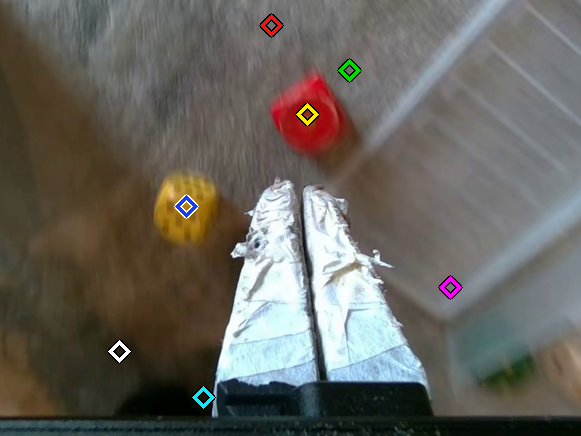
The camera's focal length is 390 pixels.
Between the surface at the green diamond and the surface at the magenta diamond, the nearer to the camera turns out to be the surface at the green diamond.
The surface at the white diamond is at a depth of 51.0 cm.
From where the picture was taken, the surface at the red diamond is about 32.9 cm away.
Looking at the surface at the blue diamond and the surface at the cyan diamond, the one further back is the surface at the cyan diamond.
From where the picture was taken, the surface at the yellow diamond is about 30.8 cm away.
